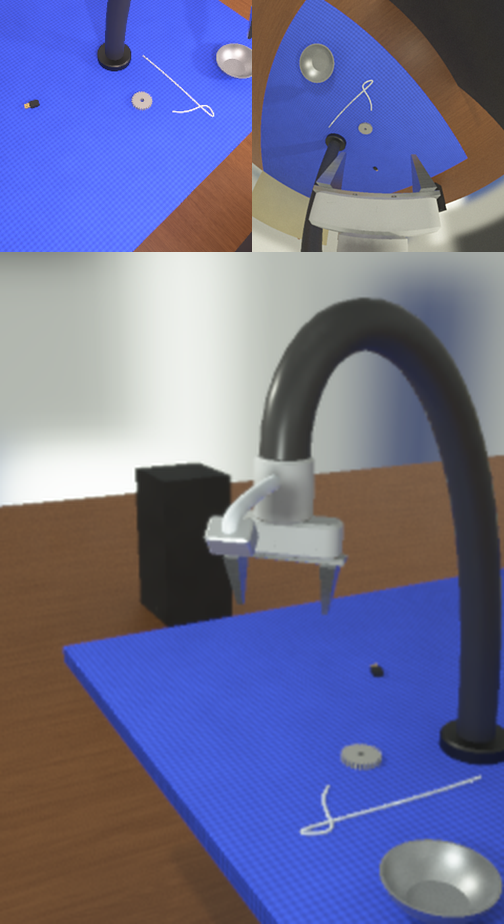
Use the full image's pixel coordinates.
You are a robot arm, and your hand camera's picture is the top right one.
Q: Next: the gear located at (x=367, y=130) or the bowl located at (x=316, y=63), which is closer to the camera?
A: bowl
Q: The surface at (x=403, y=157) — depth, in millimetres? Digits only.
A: 545
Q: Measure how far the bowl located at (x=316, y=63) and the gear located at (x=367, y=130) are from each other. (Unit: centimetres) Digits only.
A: 28.2
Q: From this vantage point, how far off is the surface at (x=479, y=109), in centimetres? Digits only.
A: 106.1
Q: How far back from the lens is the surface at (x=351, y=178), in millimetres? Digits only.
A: 706
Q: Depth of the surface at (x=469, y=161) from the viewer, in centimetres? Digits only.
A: 167.3
